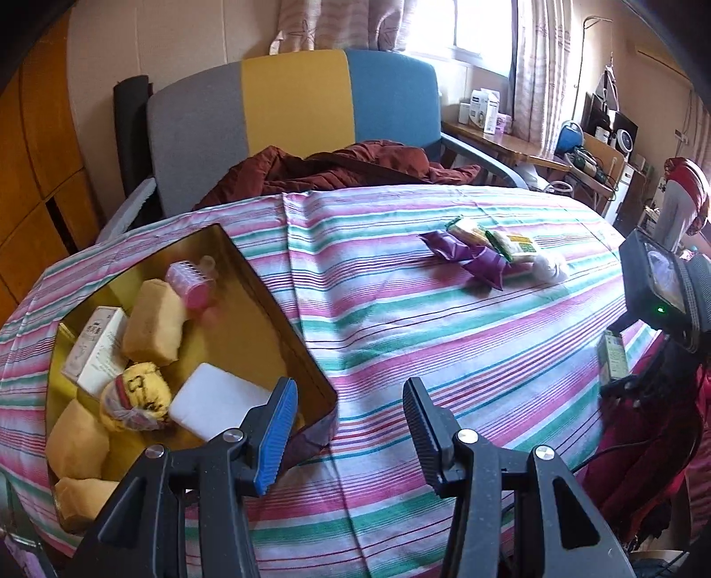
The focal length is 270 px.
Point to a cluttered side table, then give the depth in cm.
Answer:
[533, 151], 90.7 cm

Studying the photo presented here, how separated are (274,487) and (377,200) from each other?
429mm

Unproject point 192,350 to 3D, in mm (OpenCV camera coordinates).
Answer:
(-157, 40, 240)

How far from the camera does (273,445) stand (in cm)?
8.2

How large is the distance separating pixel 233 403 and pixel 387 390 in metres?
0.121

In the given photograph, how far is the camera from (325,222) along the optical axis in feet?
1.268

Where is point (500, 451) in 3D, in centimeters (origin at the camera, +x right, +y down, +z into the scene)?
(4.8, 4.5, 6.9)

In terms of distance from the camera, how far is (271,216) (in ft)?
1.313

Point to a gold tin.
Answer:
(285,329)

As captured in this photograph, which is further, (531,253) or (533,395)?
(531,253)

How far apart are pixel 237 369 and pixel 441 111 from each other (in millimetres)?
1524

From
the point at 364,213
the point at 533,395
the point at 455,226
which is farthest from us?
the point at 364,213

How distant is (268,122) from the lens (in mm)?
741

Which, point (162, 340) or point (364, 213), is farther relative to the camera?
point (364, 213)

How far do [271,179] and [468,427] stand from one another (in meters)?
0.604

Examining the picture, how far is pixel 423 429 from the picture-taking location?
0.085 m

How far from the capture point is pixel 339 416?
0.203 meters

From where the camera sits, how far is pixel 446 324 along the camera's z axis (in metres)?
0.260

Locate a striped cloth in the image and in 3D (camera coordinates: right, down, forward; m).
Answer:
(400, 320), at (0.049, 0.010, 0.263)

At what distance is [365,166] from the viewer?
54.4cm
